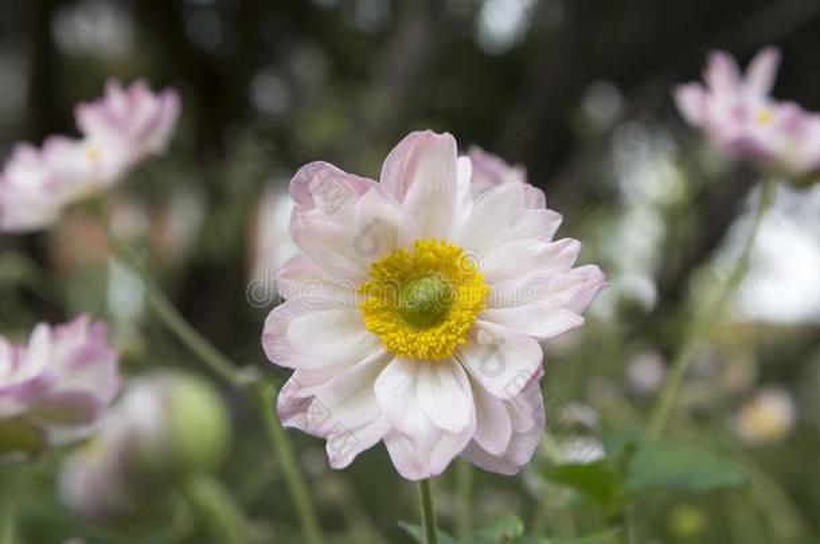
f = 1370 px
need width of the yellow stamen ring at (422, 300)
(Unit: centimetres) 2.3 centimeters
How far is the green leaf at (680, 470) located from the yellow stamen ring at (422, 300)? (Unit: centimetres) 7.9 centimeters
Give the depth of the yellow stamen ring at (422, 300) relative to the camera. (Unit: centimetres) 25.8 centimeters
